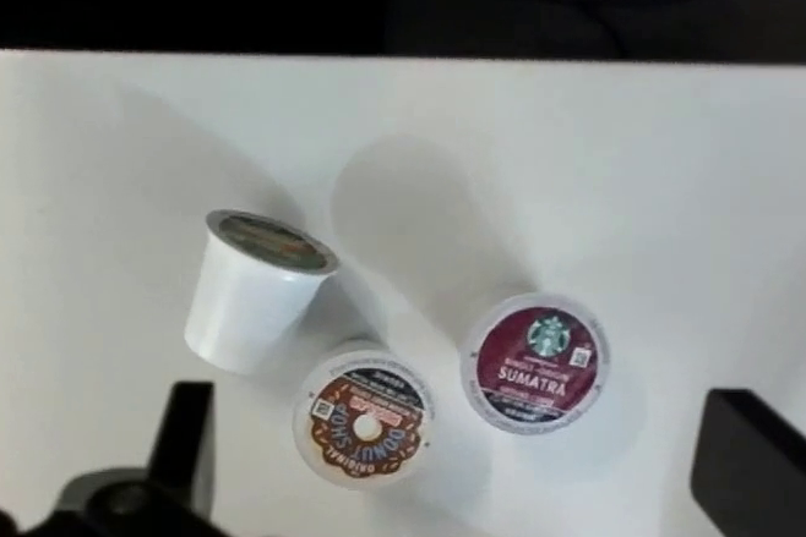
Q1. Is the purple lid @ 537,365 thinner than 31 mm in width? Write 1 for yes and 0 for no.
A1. 0

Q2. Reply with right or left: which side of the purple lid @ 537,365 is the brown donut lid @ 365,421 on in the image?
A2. Left.

